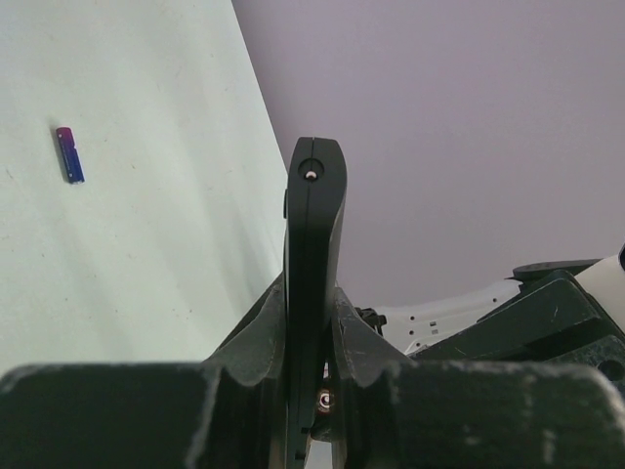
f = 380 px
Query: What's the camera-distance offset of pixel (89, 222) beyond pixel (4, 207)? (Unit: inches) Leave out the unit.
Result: 2.3
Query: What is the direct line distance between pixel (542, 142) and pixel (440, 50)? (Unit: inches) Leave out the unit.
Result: 9.3
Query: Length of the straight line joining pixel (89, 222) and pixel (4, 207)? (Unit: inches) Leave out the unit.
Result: 2.4
